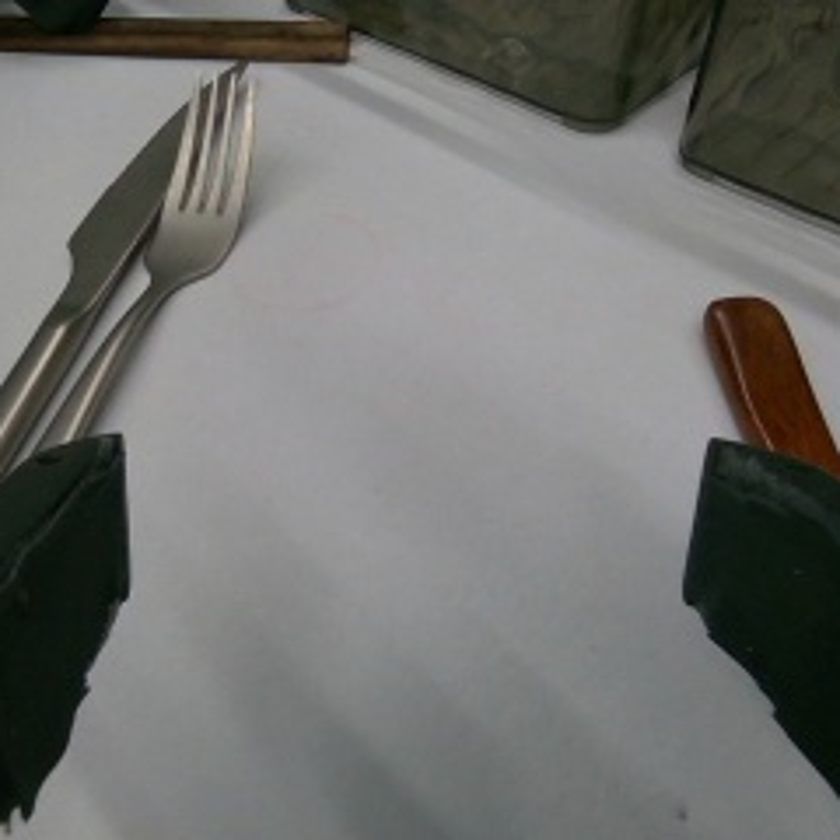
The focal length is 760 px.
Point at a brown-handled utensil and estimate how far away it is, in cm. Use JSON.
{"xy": [764, 376], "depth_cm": 15.3}
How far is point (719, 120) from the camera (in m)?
0.192
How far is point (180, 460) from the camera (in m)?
0.163
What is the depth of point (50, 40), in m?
0.290
